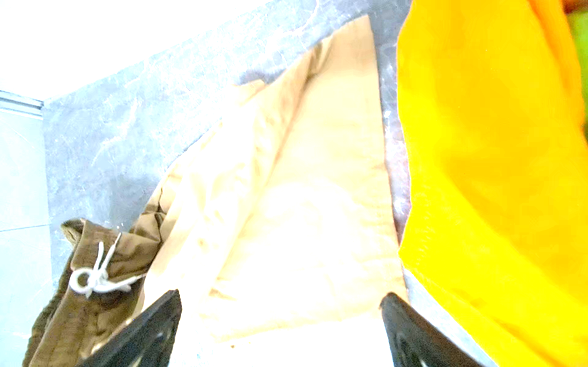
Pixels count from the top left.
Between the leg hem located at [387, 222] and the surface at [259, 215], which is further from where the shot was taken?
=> the surface at [259, 215]
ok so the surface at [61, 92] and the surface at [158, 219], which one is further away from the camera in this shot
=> the surface at [61, 92]
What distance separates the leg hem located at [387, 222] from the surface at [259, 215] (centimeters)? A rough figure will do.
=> about 14 cm
